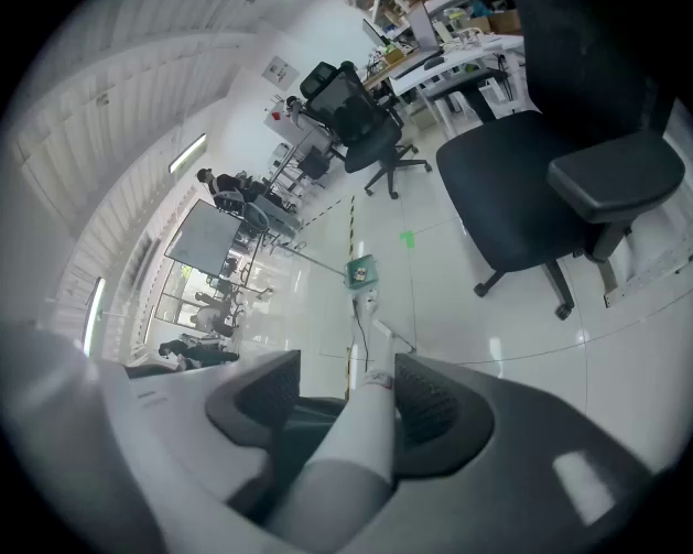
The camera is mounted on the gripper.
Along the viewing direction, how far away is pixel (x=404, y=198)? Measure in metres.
1.26 meters
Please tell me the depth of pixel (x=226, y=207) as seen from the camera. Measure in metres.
2.04 meters
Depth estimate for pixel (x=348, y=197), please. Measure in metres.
1.91 meters
